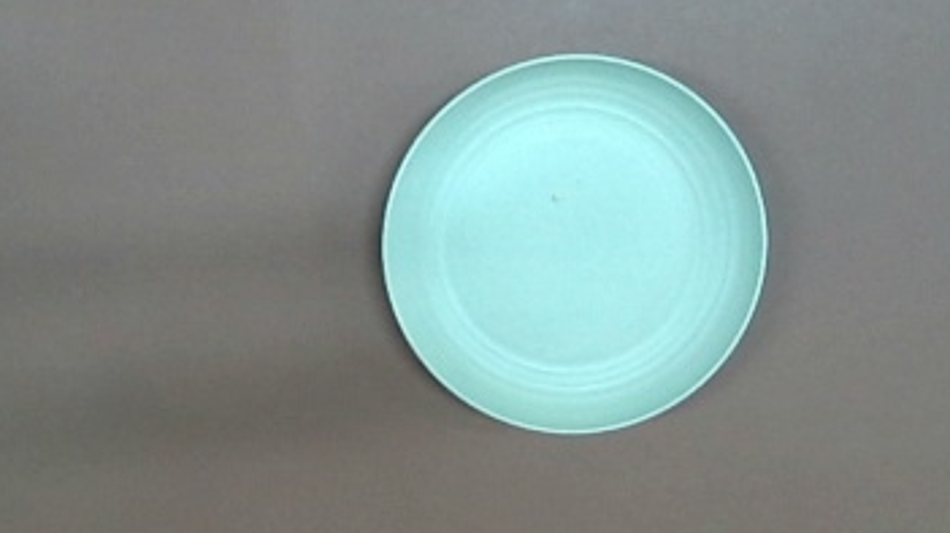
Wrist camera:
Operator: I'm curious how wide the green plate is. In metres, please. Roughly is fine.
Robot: 0.23
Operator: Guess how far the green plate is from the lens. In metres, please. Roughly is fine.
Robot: 0.63
